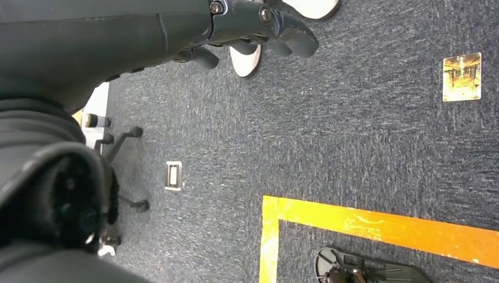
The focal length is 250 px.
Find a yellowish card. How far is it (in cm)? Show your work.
Location: (461, 66)
Endpoints: (461, 55), (461, 100)
Apparent size = 100 - 55 = 45 px
True size ≈ 7.9 cm
Depth = focal length × true size / apparent size = 250 × 7.9 / 45 = 43.9 cm
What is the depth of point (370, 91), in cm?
54.0
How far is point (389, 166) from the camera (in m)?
0.506
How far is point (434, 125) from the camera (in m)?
0.460
